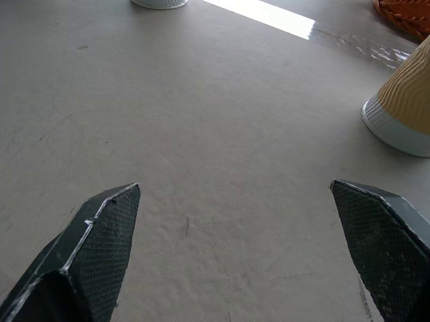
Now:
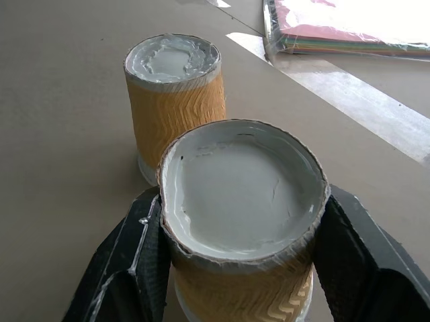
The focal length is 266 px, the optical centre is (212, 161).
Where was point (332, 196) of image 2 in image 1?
on the gripper
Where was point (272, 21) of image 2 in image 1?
out of view
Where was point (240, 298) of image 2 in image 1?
out of view
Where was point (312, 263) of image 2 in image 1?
on the gripper
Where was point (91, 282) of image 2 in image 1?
on the gripper
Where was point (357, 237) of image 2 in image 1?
on the gripper
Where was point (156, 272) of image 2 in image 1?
on the gripper
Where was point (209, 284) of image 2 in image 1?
on the gripper
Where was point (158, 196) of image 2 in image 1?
on the gripper
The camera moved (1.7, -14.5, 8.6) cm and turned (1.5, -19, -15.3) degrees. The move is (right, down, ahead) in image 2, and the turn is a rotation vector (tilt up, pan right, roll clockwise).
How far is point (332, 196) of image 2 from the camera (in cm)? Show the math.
Match in image 1: it moves with the camera, so can't triangulate
Depth ≈ 7.9 cm
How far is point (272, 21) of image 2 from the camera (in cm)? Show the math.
Match in image 1: out of view, so can't triangulate
Depth ≈ 32.4 cm
